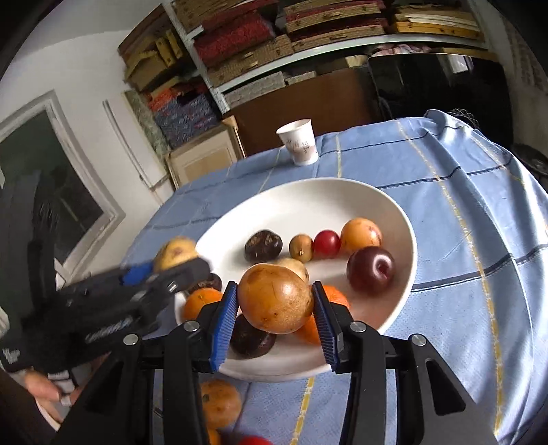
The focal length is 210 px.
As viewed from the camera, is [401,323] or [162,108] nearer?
[401,323]

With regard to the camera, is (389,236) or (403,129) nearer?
(389,236)

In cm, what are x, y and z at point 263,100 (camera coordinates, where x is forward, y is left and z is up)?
(106.3, 6.9, 78.0)

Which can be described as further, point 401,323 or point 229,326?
point 401,323

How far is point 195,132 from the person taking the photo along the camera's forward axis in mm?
1359

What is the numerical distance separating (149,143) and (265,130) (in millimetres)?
924

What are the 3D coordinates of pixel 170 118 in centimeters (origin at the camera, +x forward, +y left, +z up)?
(130.8, 81.4, 88.8)

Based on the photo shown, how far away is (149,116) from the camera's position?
127.1 centimetres

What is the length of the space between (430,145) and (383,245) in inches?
10.91

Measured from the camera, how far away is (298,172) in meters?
0.40

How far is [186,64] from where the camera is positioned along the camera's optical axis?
110.0 cm

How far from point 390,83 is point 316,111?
1.486 ft

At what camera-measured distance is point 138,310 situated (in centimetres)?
7.7

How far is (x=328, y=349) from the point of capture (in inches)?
2.97

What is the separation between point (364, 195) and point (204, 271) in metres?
0.19

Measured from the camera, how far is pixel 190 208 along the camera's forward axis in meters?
0.49

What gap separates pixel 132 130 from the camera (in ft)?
3.78
